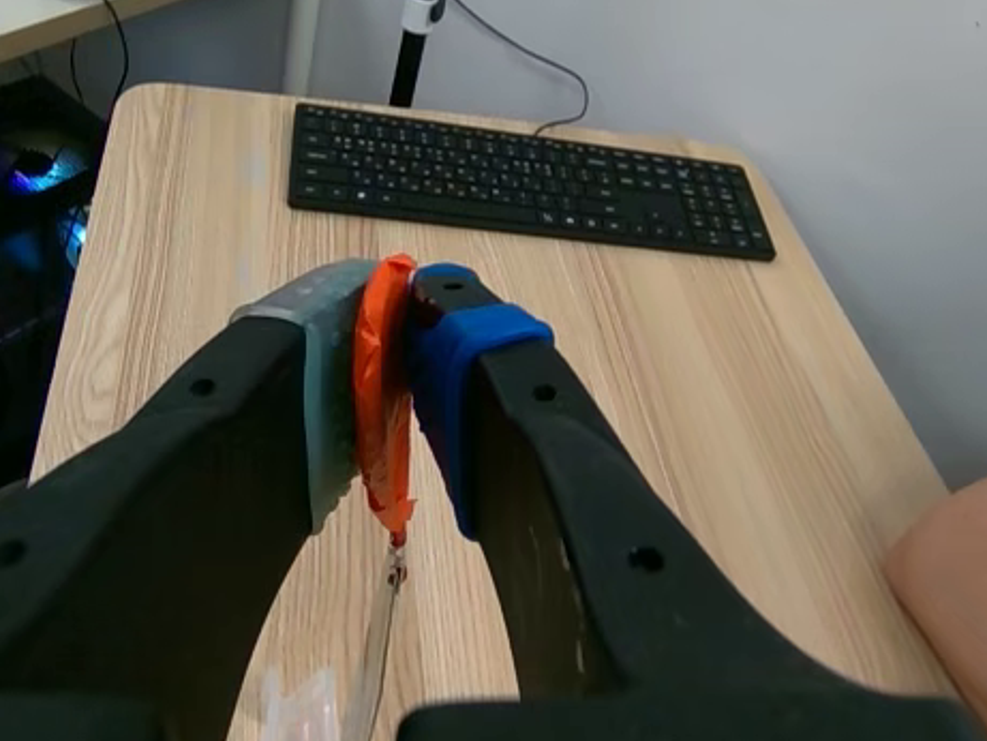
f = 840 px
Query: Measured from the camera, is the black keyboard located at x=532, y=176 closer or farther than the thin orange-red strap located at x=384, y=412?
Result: Farther.
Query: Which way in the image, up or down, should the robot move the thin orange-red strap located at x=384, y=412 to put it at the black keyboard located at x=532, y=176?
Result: Up.
